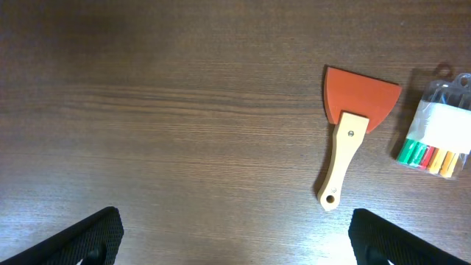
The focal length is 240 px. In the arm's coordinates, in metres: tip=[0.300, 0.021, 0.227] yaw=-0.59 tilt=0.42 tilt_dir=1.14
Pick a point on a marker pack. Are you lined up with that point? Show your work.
Marker pack: pixel (438, 140)
Where the gripper would land: (245, 154)
Offset right in the picture ≈ 0.229 m
Offset up in the picture ≈ 0.023 m
Picture right, in the arm's axes = (cos(yaw), sin(yaw)) = (cos(-0.59), sin(-0.59)) = (0.831, -0.556)
Picture up, in the arm's axes = (-sin(yaw), cos(yaw)) = (0.556, 0.831)
Move = offset right × picture right + offset up × picture up = 0.229 × (0.831, -0.556) + 0.023 × (0.556, 0.831) = (0.203, -0.108) m
Target = tip + move = (0.300, 0.021) + (0.203, -0.108) = (0.503, -0.087) m
Distance to move = √(0.203² + (-0.108)²) = 0.230 m
Lined up (within 0.02 m)? 0.230 ≥ 0.02, so no
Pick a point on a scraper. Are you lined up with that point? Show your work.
Scraper: pixel (346, 147)
Where the gripper would land: (245, 154)
Offset right in the picture ≈ 0.129 m
Offset up in the picture ≈ 0.012 m
Picture right, in the arm's axes = (cos(yaw), sin(yaw)) = (cos(-0.59), sin(-0.59)) = (0.831, -0.556)
Picture up, in the arm's axes = (-sin(yaw), cos(yaw)) = (0.556, 0.831)
Move = offset right × picture right + offset up × picture up = 0.129 × (0.831, -0.556) + 0.012 × (0.556, 0.831) = (0.114, -0.062) m
Target = tip + move = (0.300, 0.021) + (0.114, -0.062) = (0.414, -0.041) m
Distance to move = √(0.114² + (-0.062)²) = 0.130 m
Lined up (within 0.02 m)? 0.130 ≥ 0.02, so no
